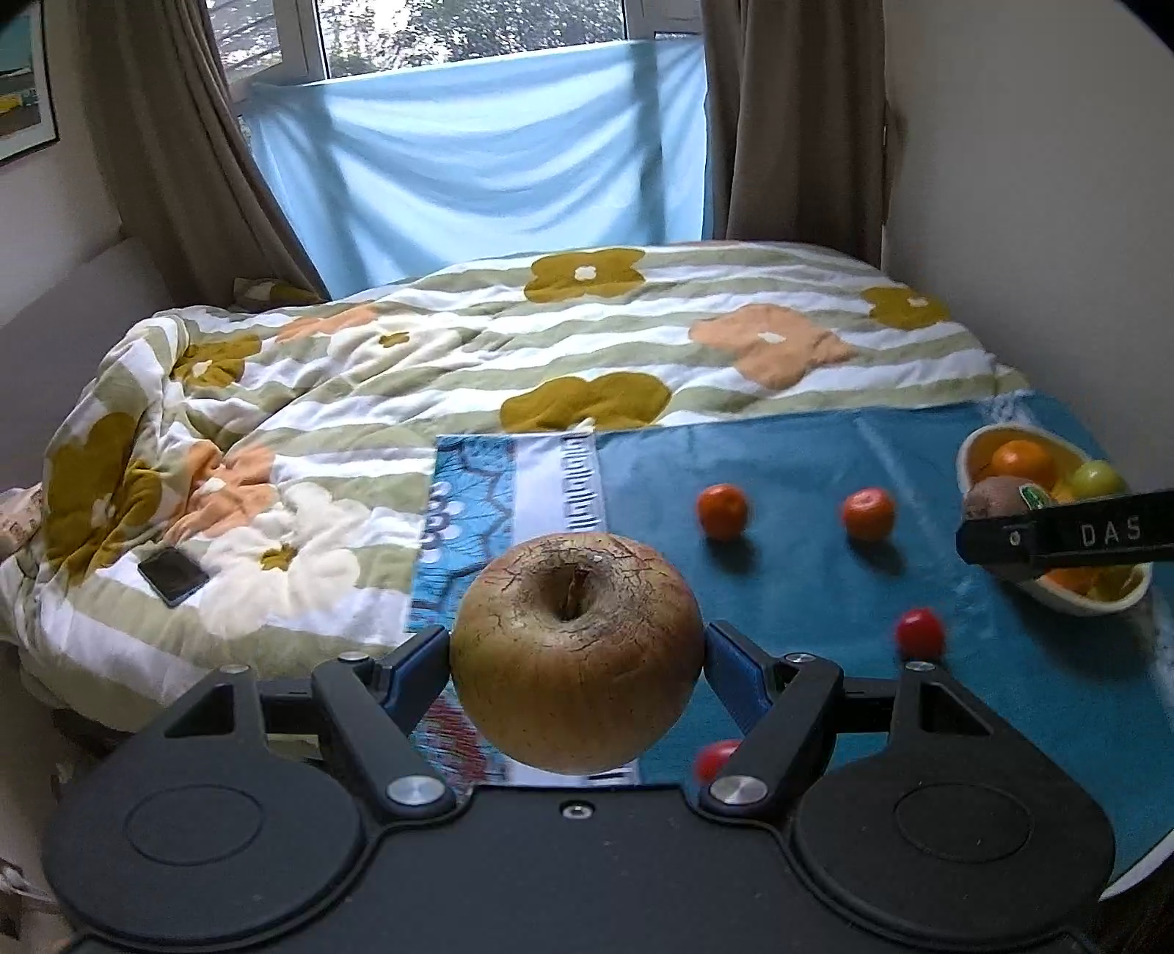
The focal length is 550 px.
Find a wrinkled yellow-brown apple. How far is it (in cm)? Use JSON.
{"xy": [575, 649], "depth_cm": 11.9}
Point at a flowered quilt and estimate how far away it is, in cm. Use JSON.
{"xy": [456, 353], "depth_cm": 97.7}
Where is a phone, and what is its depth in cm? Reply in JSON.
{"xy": [173, 574], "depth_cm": 63.1}
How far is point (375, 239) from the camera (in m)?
1.41
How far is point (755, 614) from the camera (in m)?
0.31
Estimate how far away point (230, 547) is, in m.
0.67
